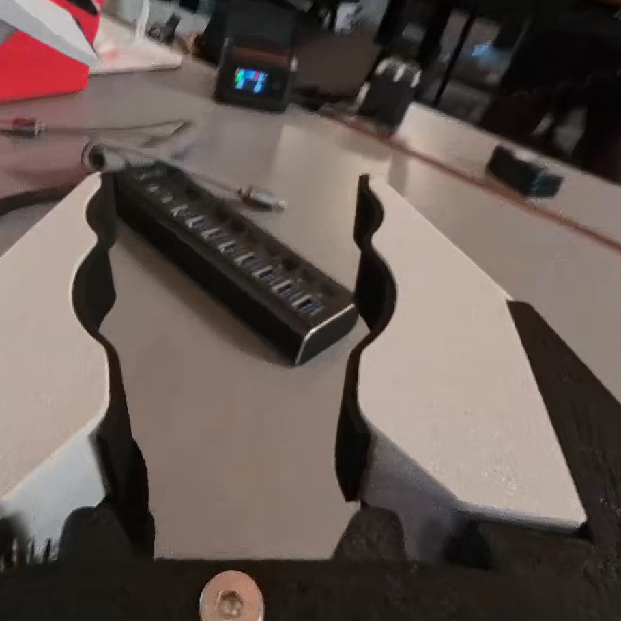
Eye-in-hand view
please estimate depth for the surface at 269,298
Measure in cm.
27 cm
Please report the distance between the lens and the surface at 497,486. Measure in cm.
7 cm
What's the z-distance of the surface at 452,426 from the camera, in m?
0.08 m
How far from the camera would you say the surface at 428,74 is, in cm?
205 cm
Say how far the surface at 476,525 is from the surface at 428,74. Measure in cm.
223 cm
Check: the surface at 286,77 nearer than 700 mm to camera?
yes
